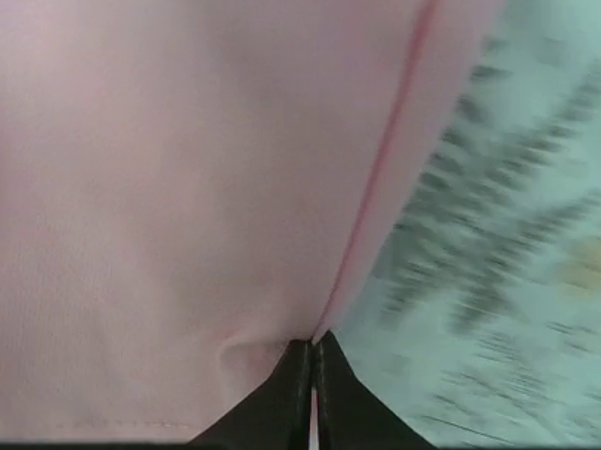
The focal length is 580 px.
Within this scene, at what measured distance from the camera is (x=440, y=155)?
13.0 centimetres

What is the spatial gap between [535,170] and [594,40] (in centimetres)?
2.8

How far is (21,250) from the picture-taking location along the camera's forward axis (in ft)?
0.471

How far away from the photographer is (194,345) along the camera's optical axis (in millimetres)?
149

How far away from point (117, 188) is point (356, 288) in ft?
0.203

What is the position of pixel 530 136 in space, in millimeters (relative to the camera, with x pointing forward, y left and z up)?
(126, -50, 19)

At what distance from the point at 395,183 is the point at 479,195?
2.0 cm

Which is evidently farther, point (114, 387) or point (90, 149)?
point (114, 387)

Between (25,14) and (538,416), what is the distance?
0.160 metres

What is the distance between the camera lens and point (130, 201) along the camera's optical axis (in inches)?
5.41

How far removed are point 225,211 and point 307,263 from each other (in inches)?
0.91

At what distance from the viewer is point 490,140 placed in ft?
0.419

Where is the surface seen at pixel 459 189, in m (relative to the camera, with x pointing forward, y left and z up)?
(0.133, -0.037, 0.008)

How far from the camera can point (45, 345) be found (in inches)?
5.98

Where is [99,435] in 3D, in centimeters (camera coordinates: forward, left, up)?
(15.9, 5.6, -5.9)

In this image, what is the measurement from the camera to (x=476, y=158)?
5.11 inches

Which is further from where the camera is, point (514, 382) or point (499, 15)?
point (514, 382)

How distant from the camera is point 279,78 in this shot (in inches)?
4.96

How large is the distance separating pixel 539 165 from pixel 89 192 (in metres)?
0.103

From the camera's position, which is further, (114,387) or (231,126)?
(114,387)

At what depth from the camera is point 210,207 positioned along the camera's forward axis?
13.7 cm
